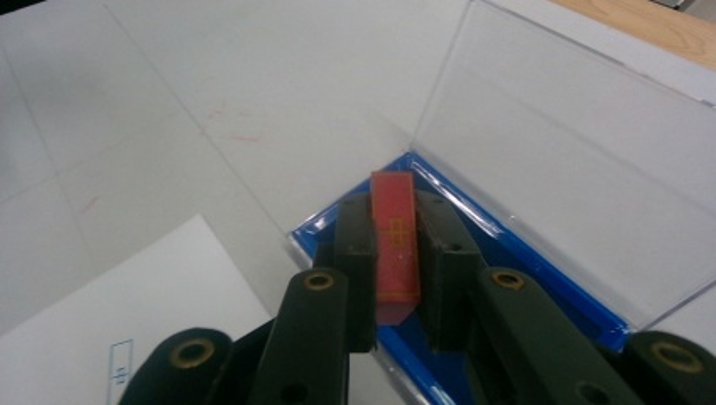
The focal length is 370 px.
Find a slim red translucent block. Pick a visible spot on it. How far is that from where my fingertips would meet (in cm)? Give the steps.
Where the fingertips would meet: pixel (386, 223), depth ≈ 11.2 cm
Slim red translucent block: pixel (390, 183), depth ≈ 9.9 cm
Ahead = object depth - fingertip depth = 9.9 - 11.2 = -1.3 cm
Right of the fingertips ≈ 0.0 cm
Down from the fingertips ≈ -1.2 cm
Straight-line distance = √(ahead² + right² + down²) = √((-1.3)² + 0.0² + (-1.2)²) = 1.8 cm
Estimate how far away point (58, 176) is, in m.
0.24
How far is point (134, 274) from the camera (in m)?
0.20
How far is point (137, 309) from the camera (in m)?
0.18
